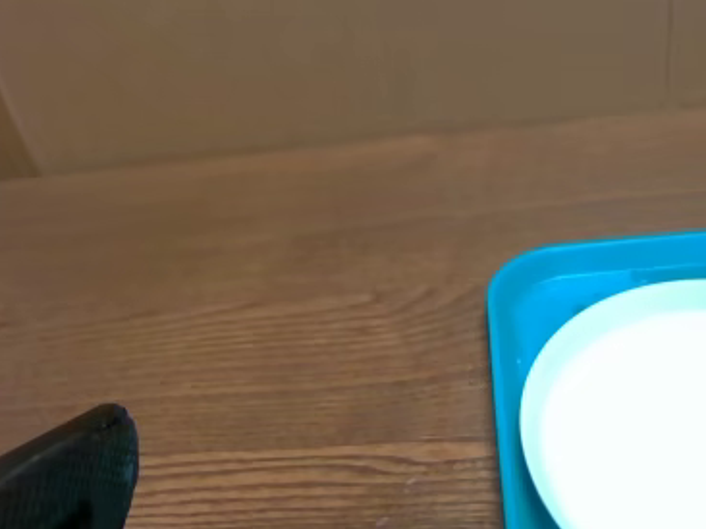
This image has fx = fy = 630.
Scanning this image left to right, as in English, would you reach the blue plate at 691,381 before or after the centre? After.
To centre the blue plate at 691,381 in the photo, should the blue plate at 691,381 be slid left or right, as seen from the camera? Left.
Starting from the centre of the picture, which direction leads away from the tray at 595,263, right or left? Left.
